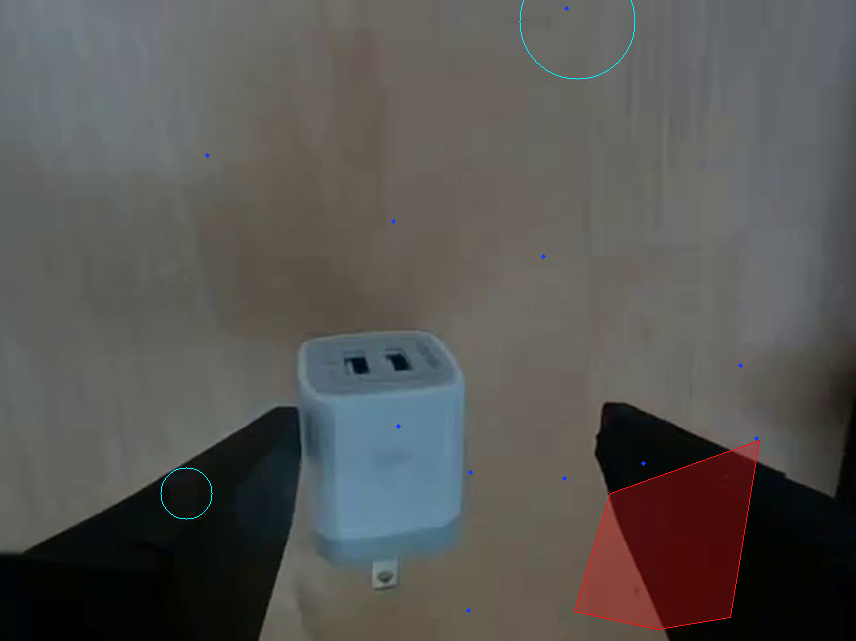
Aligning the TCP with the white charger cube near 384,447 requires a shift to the left.
